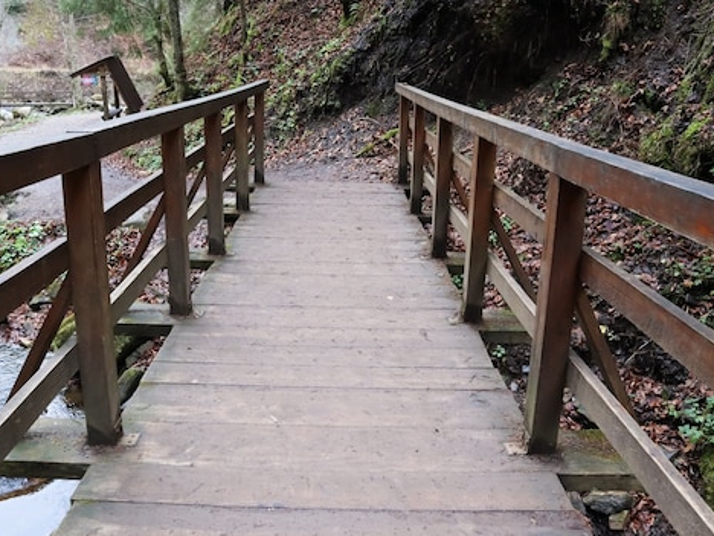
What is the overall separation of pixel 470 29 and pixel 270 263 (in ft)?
22.0

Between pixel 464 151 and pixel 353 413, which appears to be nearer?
pixel 353 413

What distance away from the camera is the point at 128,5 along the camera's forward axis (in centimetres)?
1562

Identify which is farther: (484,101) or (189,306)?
(484,101)

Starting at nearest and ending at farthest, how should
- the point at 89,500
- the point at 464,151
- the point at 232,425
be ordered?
the point at 89,500 < the point at 232,425 < the point at 464,151

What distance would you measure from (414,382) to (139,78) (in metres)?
32.0

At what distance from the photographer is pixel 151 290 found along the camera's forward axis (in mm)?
6866

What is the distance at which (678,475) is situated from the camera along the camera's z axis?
1.80 m

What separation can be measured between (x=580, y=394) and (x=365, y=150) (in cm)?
820

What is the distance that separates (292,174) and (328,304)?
592 centimetres

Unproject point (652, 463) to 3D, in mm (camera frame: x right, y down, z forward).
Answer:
(817, 541, 1905)

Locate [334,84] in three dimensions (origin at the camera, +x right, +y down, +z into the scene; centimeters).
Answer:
(-38, -312, 1152)

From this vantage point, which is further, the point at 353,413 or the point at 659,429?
the point at 659,429

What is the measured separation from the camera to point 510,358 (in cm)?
548

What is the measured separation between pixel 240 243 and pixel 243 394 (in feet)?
8.73

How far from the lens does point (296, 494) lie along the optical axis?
2.34 m

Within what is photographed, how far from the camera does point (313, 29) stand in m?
13.9

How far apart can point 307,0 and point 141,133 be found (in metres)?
13.1

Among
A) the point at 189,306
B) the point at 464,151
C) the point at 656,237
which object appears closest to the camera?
the point at 189,306

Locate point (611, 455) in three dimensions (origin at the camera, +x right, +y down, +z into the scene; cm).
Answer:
(94, 69, 253)

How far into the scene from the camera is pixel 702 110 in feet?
18.9

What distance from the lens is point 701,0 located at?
23.6ft

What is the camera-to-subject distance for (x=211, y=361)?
337cm
